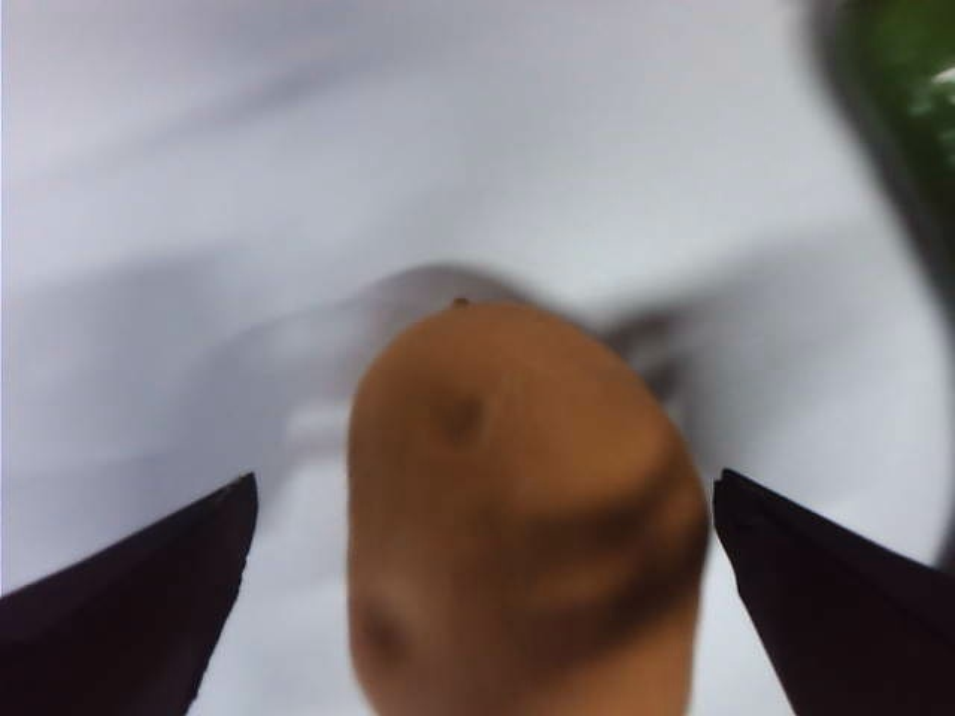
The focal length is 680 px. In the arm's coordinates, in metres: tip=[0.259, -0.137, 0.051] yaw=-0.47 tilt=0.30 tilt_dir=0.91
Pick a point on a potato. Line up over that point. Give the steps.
Potato: at (523, 522)
Where the gripper would land: (488, 495)
Gap right in the picture ≈ 0.004 m
Gap up in the picture ≈ 0.003 m
Picture right, in the arm's axes = (cos(yaw), sin(yaw)) = (cos(-0.47), sin(-0.47)) = (0.892, -0.453)
Picture up, in the arm's axes = (-sin(yaw), cos(yaw)) = (0.453, 0.892)
Move = gap right · picture right + gap up · picture up = 0.004 · (0.892, -0.453) + 0.003 · (0.453, 0.892) = (0.005, 0.001) m
Goal = tip + move = (0.259, -0.137) + (0.005, 0.001) = (0.264, -0.136) m
Distance to move = √(0.005² + 0.001²) = 0.005 m
Lined up before the move (within 0.02 m)? 0.005 < 0.02, so yes
